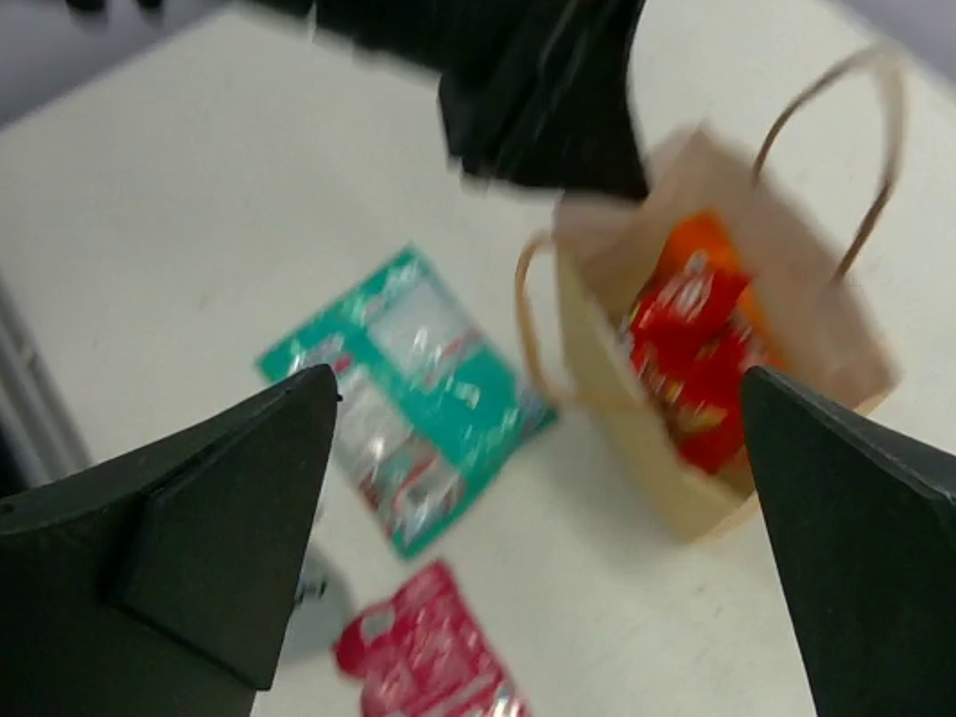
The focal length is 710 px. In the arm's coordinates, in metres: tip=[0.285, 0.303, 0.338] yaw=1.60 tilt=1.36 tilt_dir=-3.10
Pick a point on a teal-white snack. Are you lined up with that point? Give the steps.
Teal-white snack: at (434, 411)
Where the gripper would land if lowered vertically: (563, 571)
Error right in the picture ≈ -0.087 m
Error up in the picture ≈ 0.104 m
Picture right, in the arm's axes = (cos(yaw), sin(yaw)) = (cos(1.60), sin(1.60)) = (-0.029, 1.000)
Picture up, in the arm's axes = (-sin(yaw), cos(yaw)) = (-1.000, -0.029)
Move = error right × picture right + error up × picture up = -0.087 × (-0.029, 1.000) + 0.104 × (-1.000, -0.029) = (-0.101, -0.090) m
New position = tip + move = (0.285, 0.303) + (-0.101, -0.090) = (0.184, 0.213) m
Length of the move = √((-0.101)² + (-0.090)²) = 0.135 m
Lined up (within 0.02 m)? 0.135 ≥ 0.02, so no
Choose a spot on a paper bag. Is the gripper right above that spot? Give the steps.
Paper bag: at (607, 242)
Where the gripper would land if lowered vertically: (563, 571)
Error right in the picture ≈ 0.026 m
Error up in the picture ≈ 0.130 m
Picture right, in the arm's axes = (cos(yaw), sin(yaw)) = (cos(1.60), sin(1.60)) = (-0.029, 1.000)
Picture up, in the arm's axes = (-sin(yaw), cos(yaw)) = (-1.000, -0.029)
Move = error right × picture right + error up × picture up = 0.026 × (-0.029, 1.000) + 0.130 × (-1.000, -0.029) = (-0.131, 0.022) m
New position = tip + move = (0.285, 0.303) + (-0.131, 0.022) = (0.154, 0.325) m
Length of the move = √((-0.131)² + 0.022²) = 0.133 m
Lined up (within 0.02 m)? 0.133 ≥ 0.02, so no
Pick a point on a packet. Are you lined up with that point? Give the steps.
Packet: at (424, 658)
Where the gripper would land if lowered vertically: (563, 571)
Error right in the picture ≈ -0.082 m
Error up in the picture ≈ -0.050 m
Picture right, in the arm's axes = (cos(yaw), sin(yaw)) = (cos(1.60), sin(1.60)) = (-0.029, 1.000)
Picture up, in the arm's axes = (-sin(yaw), cos(yaw)) = (-1.000, -0.029)
Move = error right × picture right + error up × picture up = -0.082 × (-0.029, 1.000) + (-0.050) × (-1.000, -0.029) = (0.052, -0.081) m
New position = tip + move = (0.285, 0.303) + (0.052, -0.081) = (0.337, 0.222) m
Length of the move = √(0.052² + (-0.081)²) = 0.096 m
Lined up (within 0.02 m)? 0.096 ≥ 0.02, so no
